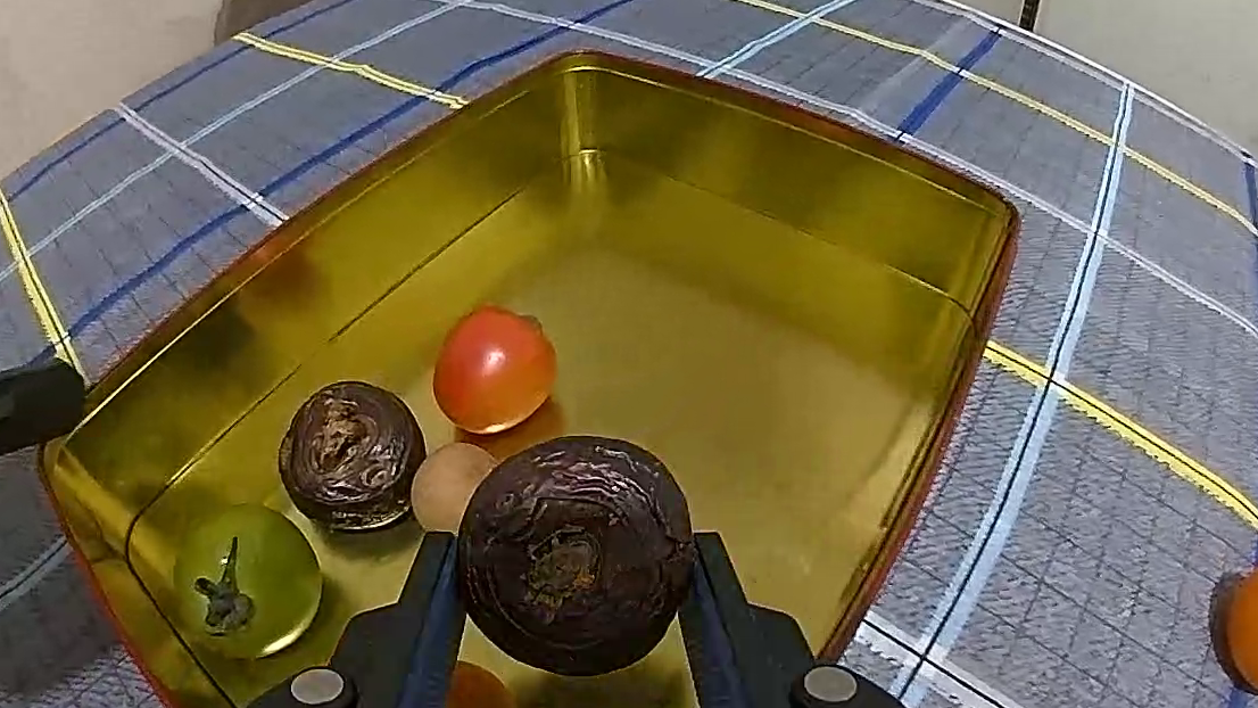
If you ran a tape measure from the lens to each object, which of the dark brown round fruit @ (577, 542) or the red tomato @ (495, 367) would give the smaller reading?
The dark brown round fruit.
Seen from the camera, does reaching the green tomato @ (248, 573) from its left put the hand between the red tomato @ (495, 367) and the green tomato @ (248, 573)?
No.
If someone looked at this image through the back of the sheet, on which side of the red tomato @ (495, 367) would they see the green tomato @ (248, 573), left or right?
Right.
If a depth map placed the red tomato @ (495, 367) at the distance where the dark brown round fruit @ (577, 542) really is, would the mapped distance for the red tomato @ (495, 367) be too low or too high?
Too low.
